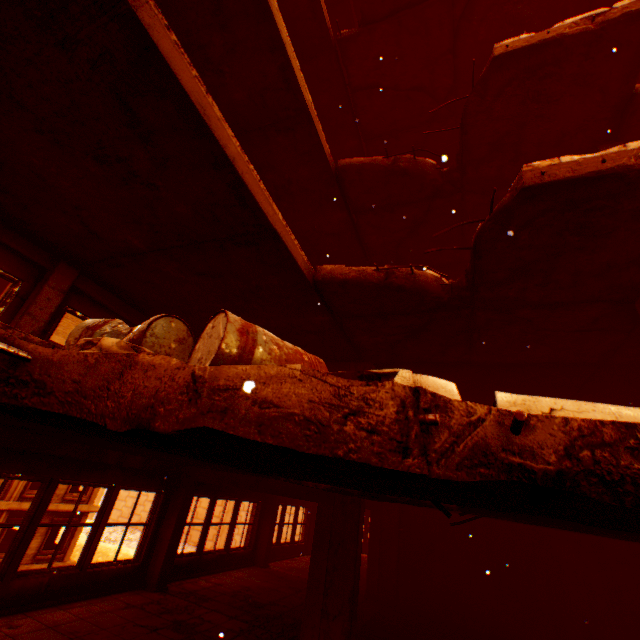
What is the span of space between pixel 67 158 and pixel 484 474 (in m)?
5.43

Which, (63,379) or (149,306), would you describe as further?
(149,306)

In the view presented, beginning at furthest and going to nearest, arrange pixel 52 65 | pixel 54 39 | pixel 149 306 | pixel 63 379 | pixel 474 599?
pixel 474 599 > pixel 149 306 > pixel 52 65 > pixel 54 39 > pixel 63 379

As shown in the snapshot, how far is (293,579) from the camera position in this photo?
407 inches

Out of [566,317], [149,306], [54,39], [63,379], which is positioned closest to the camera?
[63,379]

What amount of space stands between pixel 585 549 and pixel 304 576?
845cm

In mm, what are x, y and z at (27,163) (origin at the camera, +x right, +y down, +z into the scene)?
(-3856, -2063, 4219)

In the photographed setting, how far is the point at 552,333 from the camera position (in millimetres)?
5879

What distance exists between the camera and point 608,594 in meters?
8.16

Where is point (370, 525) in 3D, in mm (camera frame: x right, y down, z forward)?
(1696, 6904, 10750)

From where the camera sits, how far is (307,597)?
624 cm

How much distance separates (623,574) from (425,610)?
5.20 m

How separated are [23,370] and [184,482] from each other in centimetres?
843

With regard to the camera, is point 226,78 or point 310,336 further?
point 310,336

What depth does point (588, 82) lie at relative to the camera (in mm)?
5035

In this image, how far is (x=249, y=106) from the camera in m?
6.09

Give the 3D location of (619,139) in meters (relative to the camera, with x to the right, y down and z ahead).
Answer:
(5.26, -3.17, 5.62)

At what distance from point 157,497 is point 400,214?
9390 millimetres

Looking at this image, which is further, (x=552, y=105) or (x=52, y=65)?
(x=552, y=105)

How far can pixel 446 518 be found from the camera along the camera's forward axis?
10.1m

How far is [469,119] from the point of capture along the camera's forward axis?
18.9 ft

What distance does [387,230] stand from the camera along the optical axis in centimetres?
828

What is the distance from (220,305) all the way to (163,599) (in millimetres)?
6487
